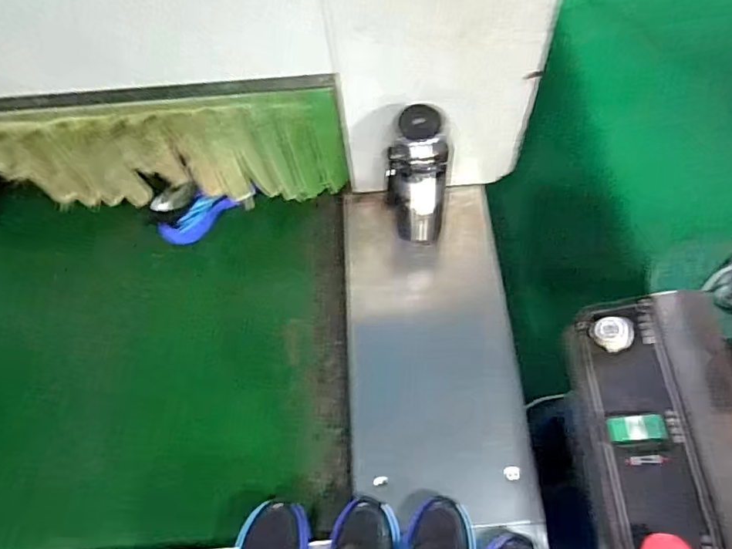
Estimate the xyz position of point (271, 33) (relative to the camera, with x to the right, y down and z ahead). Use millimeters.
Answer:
(-112, -289, 619)

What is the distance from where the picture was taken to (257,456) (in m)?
0.771

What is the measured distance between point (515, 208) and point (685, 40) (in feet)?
2.731

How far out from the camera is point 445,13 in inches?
23.42

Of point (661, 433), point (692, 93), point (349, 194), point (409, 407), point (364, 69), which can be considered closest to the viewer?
point (661, 433)

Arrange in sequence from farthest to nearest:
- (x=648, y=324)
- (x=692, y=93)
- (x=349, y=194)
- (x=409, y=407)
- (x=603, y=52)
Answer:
(x=603, y=52)
(x=692, y=93)
(x=349, y=194)
(x=409, y=407)
(x=648, y=324)

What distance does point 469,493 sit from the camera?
0.676 m

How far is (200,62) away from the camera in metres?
0.656

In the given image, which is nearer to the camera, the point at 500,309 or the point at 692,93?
the point at 500,309

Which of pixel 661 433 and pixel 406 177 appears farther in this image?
pixel 406 177

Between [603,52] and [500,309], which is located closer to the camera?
[500,309]

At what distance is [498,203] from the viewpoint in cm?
195.9

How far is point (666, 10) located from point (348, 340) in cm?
188.0

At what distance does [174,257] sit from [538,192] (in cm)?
141.1

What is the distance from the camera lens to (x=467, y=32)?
24.39 inches

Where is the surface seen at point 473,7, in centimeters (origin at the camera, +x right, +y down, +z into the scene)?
(12.6, -31.2, 59.2)

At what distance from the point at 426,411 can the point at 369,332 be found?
0.140m

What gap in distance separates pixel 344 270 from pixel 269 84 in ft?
0.990

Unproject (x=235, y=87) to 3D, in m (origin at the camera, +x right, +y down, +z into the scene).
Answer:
(-0.175, -0.253, 0.701)

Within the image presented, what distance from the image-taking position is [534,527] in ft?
2.078

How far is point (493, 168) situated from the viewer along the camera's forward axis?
32.81 inches

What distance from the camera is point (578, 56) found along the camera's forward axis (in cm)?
218.4

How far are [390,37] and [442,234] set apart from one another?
372mm
